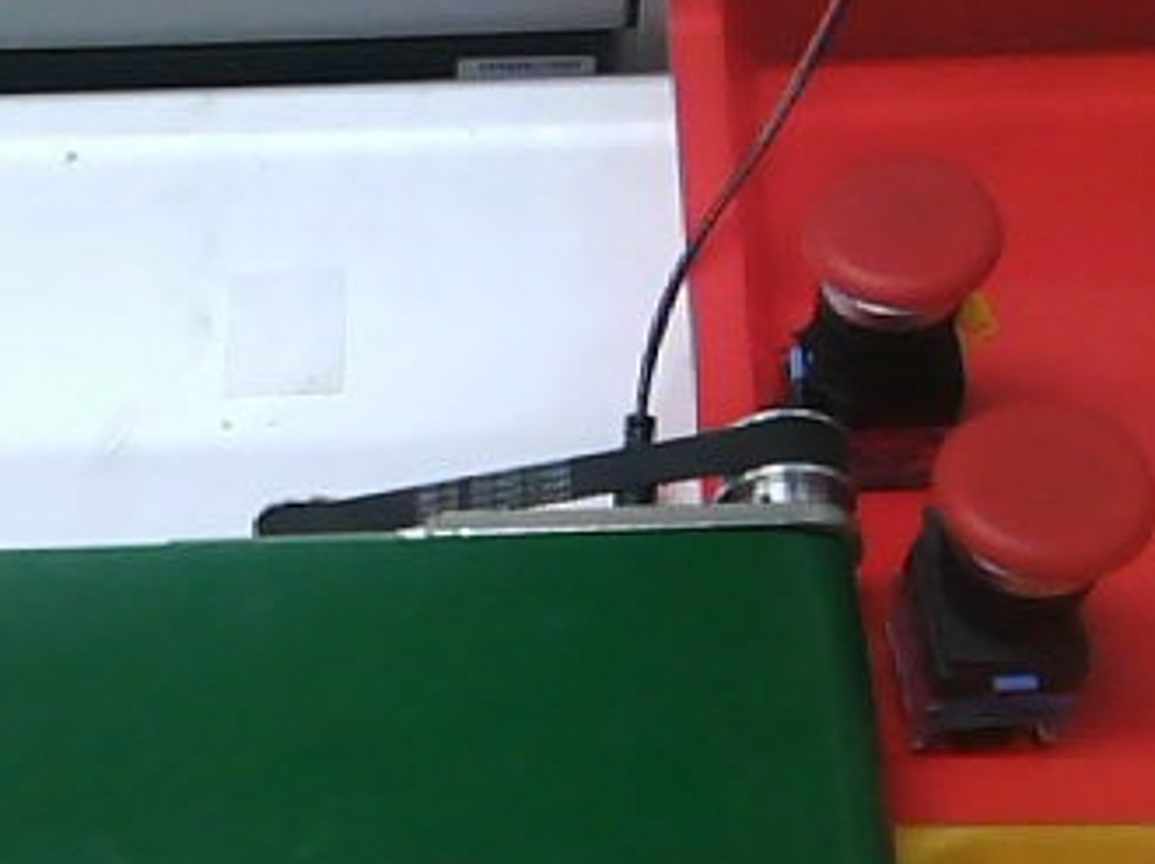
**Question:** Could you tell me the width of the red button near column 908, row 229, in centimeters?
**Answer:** approximately 3.6 cm

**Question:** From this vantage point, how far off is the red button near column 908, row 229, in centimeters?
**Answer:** approximately 33.7 cm

